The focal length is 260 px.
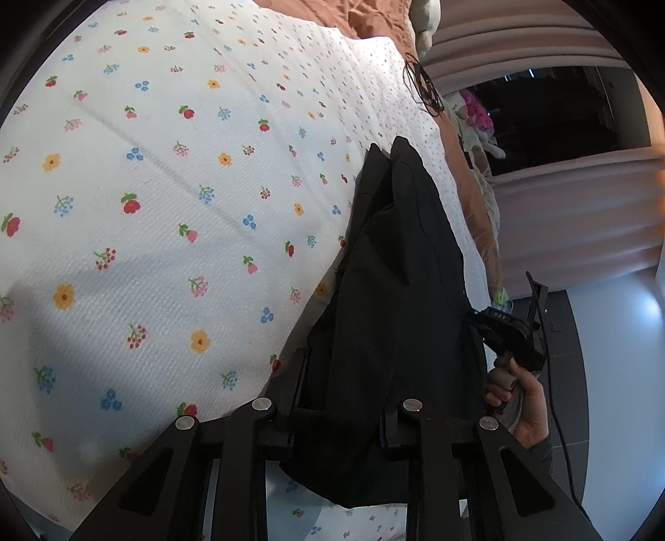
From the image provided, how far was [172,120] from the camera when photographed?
0.08 metres

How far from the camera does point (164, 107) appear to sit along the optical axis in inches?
2.86

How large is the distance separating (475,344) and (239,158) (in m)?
0.39

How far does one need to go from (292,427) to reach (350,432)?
22 mm

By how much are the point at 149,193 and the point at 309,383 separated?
96mm

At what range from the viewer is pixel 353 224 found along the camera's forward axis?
177 mm

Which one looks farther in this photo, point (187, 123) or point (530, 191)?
point (530, 191)

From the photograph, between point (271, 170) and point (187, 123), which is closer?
point (187, 123)

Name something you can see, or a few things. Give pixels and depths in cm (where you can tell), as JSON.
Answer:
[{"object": "floral bedsheet", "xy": [165, 208], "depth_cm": 7.5}, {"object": "black garment", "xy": [387, 291], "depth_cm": 13.3}, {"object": "dark window", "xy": [561, 115]}]

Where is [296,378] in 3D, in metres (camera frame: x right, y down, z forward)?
(-0.014, 0.035, 0.093)

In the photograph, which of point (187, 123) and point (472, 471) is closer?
point (472, 471)

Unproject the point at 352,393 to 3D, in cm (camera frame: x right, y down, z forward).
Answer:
(0.7, 4.0, 9.0)

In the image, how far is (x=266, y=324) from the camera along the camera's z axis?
0.348 ft

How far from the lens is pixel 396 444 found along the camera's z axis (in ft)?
0.21

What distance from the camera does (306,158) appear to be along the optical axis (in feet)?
0.49

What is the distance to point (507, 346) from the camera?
0.30 metres

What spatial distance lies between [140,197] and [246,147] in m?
0.06

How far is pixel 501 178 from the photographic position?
1269 millimetres
